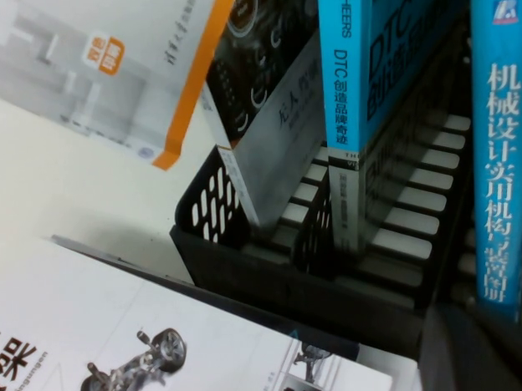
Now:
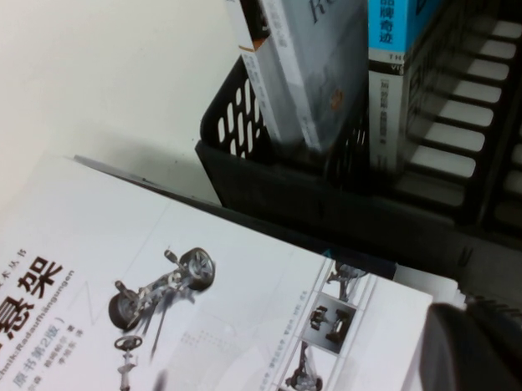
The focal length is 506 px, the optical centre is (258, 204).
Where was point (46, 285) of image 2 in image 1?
[19, 366]
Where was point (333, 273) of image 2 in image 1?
[299, 354]
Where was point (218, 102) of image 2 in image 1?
[193, 189]
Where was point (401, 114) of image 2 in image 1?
[360, 203]
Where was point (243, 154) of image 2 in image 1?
[215, 237]
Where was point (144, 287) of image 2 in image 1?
[116, 369]
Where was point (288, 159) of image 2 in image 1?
[258, 239]
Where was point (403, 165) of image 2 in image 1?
[365, 247]
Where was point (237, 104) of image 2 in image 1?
[211, 190]
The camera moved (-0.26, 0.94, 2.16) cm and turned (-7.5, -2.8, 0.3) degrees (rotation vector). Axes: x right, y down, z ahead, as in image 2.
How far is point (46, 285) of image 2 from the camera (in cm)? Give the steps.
Same point in image 1: (19, 366)
Lens distortion: small
With the camera's turn undone = (19, 366) rotated by (7.5, 2.8, -0.3) degrees = (56, 294)
Parallax in x = 56 - 46 = 10 px
Pixels from centre = 56 - 258 = -202 px
Depth = (focal length × move right - pixels from centre × move ahead) / parallax = (506 × (-0.26) - (-202) × 2.16) / 10 = (-131.56 - (-436.32)) / 10 = 304.76 / 10 = 30.5 cm
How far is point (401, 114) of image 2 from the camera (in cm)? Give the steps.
Same point in image 1: (360, 203)
Lens distortion: small
With the camera's turn undone = (360, 203) rotated by (7.5, 2.8, -0.3) degrees = (387, 135)
Parallax in y = 135 - 114 = 21 px
Pixels from centre = 135 - 204 = -69 px
Depth = (focal length × move down - pixels from centre × move ahead) / parallax = (506 × 0.94 - (-69) × 2.16) / 21 = (475.64 - (-149.04)) / 21 = 624.68 / 21 = 29.7 cm
